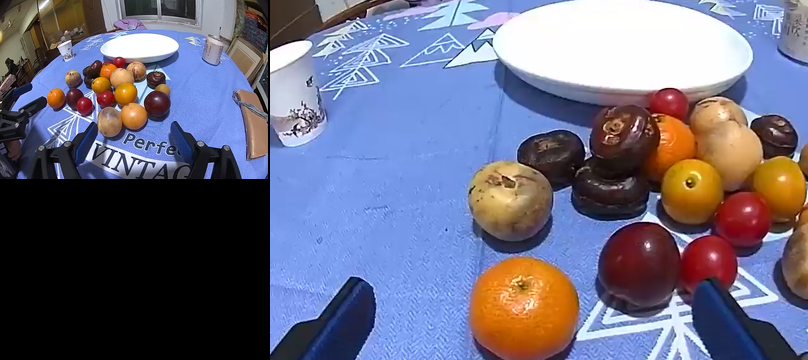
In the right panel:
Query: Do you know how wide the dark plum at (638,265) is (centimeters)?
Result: 3.8 cm
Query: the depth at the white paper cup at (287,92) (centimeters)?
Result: Depth: 28.6 cm.
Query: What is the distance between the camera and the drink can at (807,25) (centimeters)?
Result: 34.3 cm from the camera.
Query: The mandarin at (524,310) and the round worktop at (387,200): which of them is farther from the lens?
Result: It would be the round worktop.
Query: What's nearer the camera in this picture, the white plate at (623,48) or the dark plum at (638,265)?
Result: Going with the dark plum.
